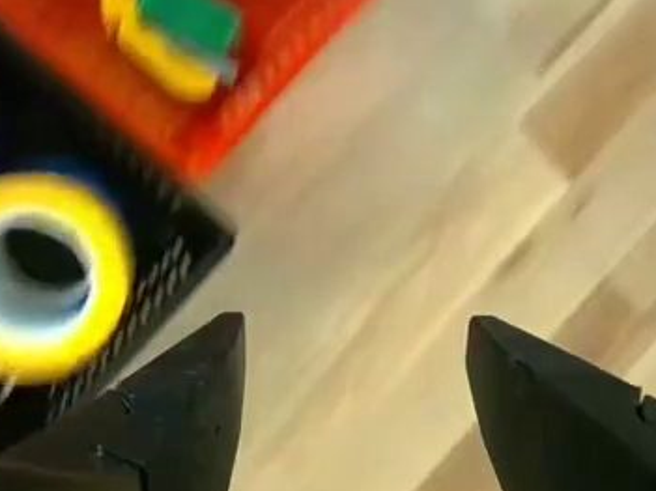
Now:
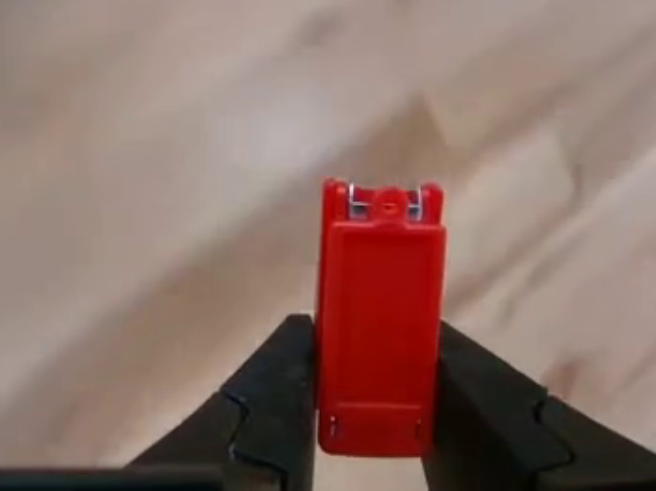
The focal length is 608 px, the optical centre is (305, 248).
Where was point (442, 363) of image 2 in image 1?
on the gripper
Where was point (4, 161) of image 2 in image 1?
[320, 426]
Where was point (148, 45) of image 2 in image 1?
[395, 320]
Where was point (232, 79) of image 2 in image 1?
[458, 321]
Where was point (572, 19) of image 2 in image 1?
out of view
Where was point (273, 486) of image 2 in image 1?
on the gripper
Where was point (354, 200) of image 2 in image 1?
moved
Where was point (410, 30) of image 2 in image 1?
[589, 233]
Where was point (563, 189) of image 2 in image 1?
out of view
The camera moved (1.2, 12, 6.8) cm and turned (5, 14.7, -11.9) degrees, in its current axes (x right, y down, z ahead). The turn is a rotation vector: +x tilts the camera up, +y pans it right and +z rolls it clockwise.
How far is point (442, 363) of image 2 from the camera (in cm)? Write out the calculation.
In image 1: it moves with the camera, so can't triangulate
Depth by eye ≈ 8.4 cm
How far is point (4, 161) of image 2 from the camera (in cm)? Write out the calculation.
In image 1: (320, 426)
Lens distortion: small
Corrected for the turn = (320, 426) rotated by (-5, -14.7, 11.9) degrees = (114, 475)
Shift in y = 475 − 161 = 314 px
Pixels from centre = 475 − 248 = 227 px
Depth = (focal length × move down − pixels from centre × move ahead) ÷ shift = (608 × 12 − 227 × 6.8) ÷ 314 = (7296 − 1543.6) ÷ 314 = 5752.4 ÷ 314 = 18.3 cm
